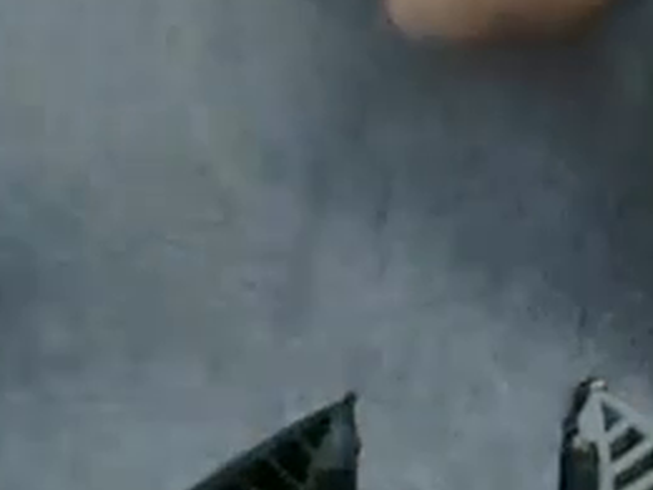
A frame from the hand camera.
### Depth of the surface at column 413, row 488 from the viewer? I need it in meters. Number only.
0.266

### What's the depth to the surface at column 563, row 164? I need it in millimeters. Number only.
283

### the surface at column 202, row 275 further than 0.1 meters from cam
Yes.

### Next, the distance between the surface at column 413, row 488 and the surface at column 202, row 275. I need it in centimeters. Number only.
7.5

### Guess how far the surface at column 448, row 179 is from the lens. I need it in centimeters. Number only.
28.7

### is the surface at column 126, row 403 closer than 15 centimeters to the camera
No.

